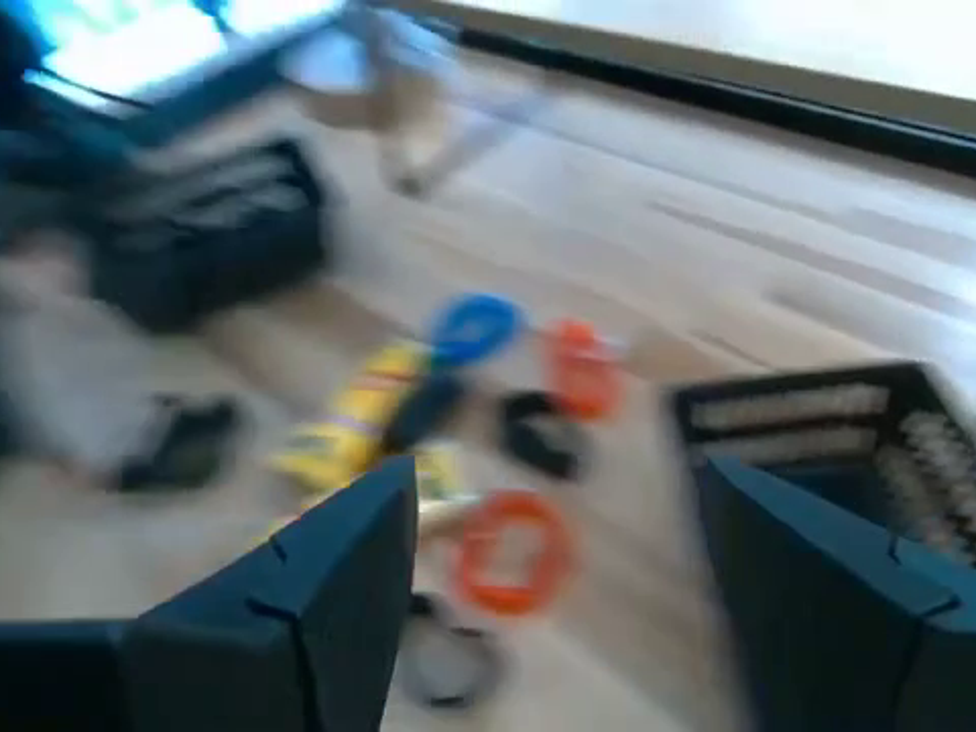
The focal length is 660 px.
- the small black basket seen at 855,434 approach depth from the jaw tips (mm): 167
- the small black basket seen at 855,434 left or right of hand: right
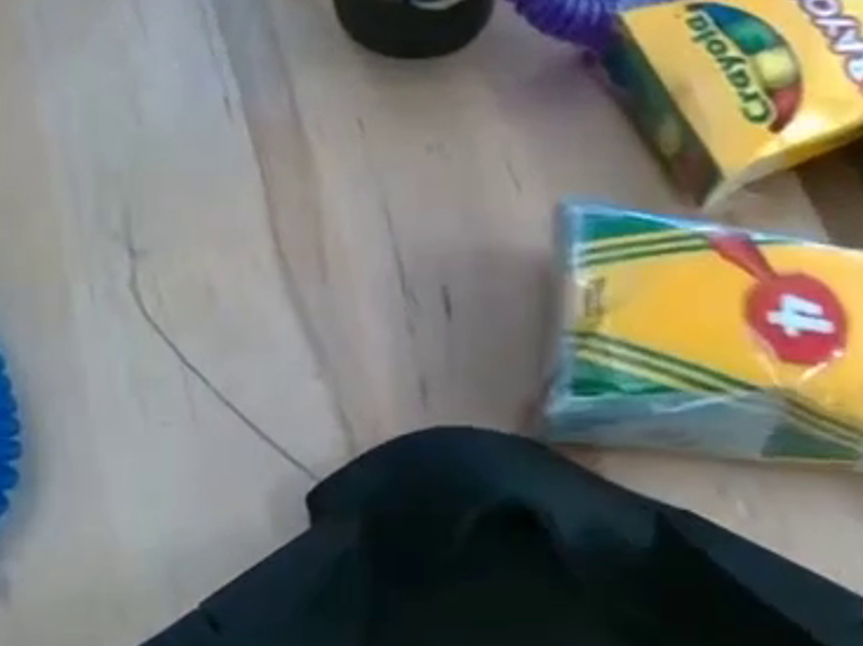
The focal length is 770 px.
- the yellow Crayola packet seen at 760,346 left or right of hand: right
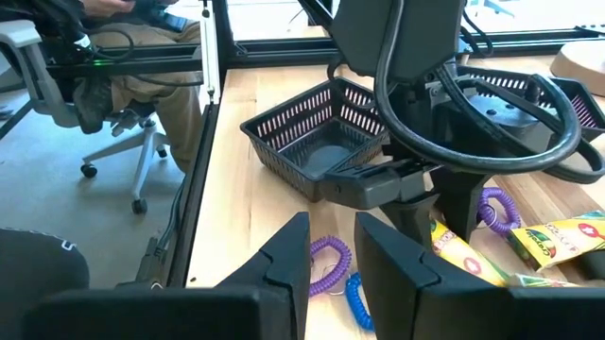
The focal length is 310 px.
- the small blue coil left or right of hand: right
